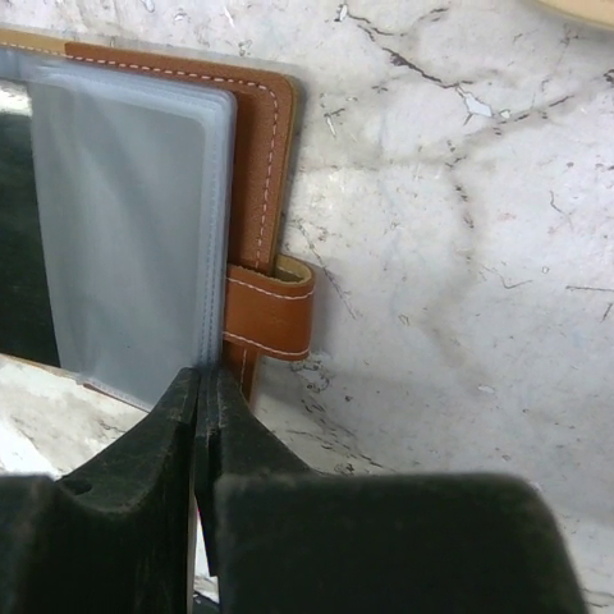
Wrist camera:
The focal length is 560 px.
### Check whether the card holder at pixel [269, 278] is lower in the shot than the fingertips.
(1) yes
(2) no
(2)

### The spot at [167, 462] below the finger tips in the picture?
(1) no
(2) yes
(2)

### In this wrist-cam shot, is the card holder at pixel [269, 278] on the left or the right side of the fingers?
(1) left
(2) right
(2)

